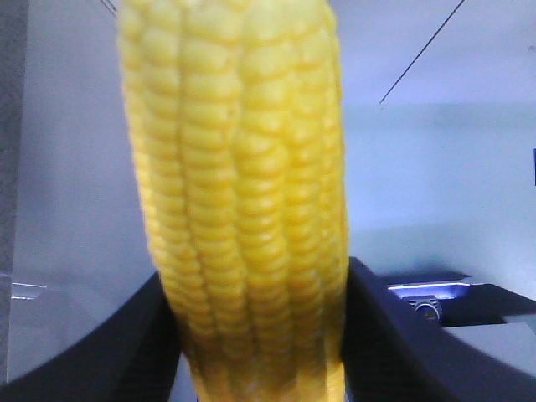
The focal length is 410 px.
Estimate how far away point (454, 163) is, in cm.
115.7
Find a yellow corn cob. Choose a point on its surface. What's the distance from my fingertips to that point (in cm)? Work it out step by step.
Where the fingertips would meet: pixel (259, 287), depth ~ 12.0 cm
Yellow corn cob: pixel (231, 88), depth ~ 7.1 cm
Ahead = object depth - fingertip depth = 7.1 - 12.0 = -4.9 cm
Right of the fingertips ~ -0.5 cm
Down from the fingertips ~ -4.7 cm
Distance = sqrt(ahead**2 + right**2 + down**2) = sqrt((-4.9)**2 + (-0.5)**2 + (-4.7)**2) = 6.8 cm
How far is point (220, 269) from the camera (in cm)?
8.4
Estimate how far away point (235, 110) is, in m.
0.073
